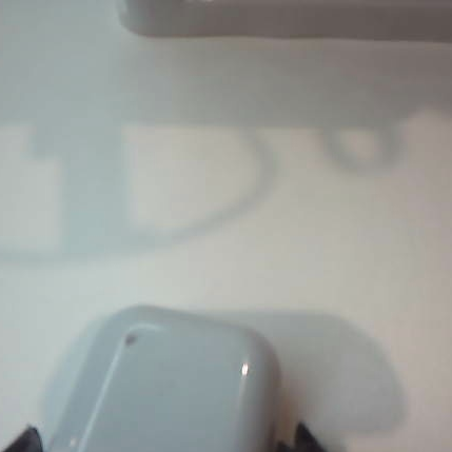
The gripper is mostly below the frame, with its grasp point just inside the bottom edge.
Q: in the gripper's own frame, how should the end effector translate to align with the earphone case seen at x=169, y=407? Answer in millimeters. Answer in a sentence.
In the plane perpendicular to the gripper's axis, the tool must move to align with the earphone case seen at x=169, y=407 by 1 mm to the right and 9 mm up.
